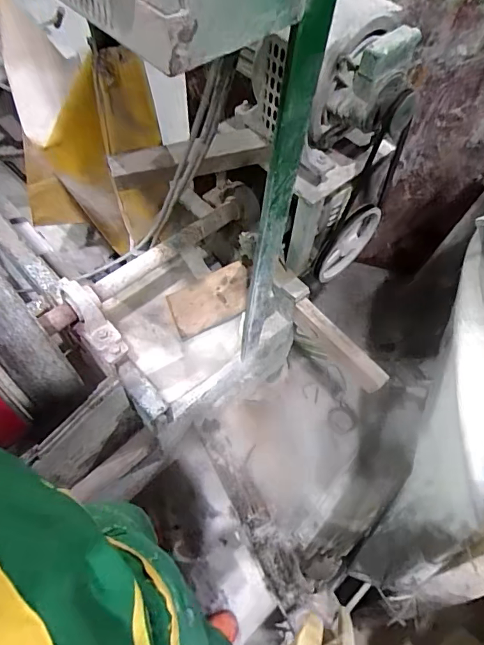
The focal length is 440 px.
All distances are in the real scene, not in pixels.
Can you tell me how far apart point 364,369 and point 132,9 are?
84.3 cm

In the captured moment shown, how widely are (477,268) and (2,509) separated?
0.899 m

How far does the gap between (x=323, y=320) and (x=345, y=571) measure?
569 millimetres

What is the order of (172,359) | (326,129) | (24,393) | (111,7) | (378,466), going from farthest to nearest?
(378,466), (172,359), (326,129), (24,393), (111,7)

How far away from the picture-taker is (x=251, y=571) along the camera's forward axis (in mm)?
1166

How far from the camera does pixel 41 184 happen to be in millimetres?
1221

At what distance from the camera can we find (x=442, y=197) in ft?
4.341

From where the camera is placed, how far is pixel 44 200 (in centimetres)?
127.0

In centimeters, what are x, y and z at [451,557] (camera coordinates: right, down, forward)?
(31.9, 35.8, 66.8)

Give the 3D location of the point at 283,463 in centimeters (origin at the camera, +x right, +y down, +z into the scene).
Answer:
(12.7, 42.9, 133.1)

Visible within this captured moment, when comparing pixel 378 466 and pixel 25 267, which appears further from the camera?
pixel 378 466

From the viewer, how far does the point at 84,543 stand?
0.299 metres

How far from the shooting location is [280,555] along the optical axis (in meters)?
0.883

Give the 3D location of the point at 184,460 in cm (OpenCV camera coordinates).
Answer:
(-17.0, 41.1, 130.4)

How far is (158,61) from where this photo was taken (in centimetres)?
36.1

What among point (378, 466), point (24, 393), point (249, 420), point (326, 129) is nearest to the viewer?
point (24, 393)

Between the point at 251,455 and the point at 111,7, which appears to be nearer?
the point at 111,7

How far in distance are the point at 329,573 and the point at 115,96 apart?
1101 millimetres

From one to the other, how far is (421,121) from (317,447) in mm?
942

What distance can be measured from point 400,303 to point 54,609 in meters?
1.604

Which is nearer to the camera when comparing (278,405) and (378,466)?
(378,466)

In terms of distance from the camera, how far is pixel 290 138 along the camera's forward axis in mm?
537

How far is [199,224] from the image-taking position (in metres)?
0.939
